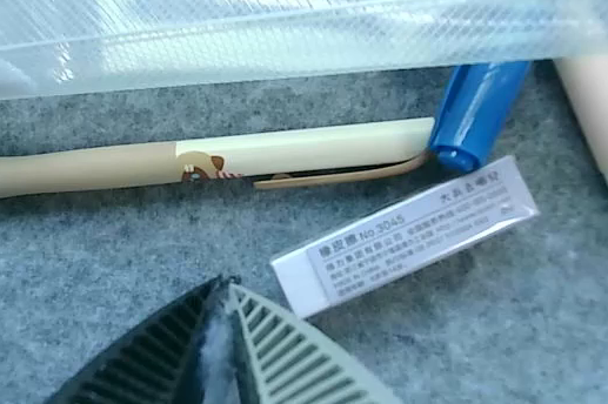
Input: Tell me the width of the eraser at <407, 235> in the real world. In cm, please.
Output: 1.6 centimeters
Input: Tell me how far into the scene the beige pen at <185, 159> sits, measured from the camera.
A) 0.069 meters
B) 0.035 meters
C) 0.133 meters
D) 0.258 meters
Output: C
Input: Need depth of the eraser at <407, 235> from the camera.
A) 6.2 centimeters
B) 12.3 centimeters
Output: B
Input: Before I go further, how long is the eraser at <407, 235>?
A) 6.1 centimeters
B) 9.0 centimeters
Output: A
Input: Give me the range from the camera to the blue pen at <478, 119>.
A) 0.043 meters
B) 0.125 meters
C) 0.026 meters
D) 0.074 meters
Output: B
